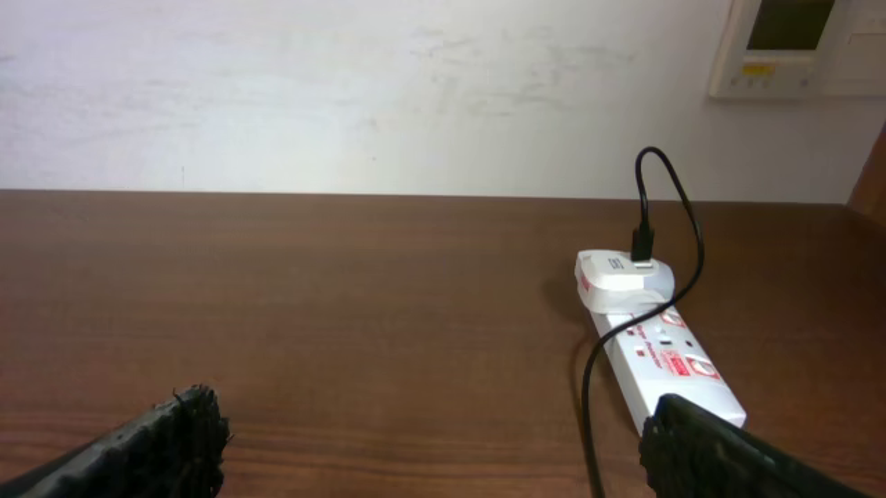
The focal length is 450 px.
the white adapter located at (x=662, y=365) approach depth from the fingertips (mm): 174
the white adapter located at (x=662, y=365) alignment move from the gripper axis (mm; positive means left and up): (-152, -130)
